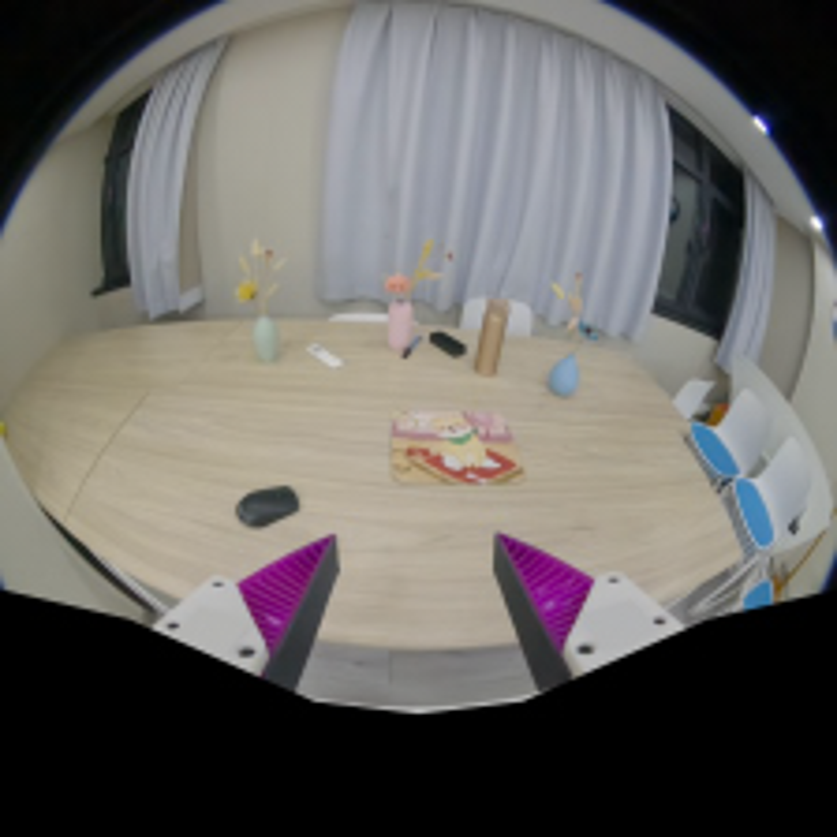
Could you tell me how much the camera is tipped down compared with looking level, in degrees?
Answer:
39°
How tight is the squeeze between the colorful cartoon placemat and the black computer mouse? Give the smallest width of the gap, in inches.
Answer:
7 inches
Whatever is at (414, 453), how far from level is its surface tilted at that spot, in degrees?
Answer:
0°
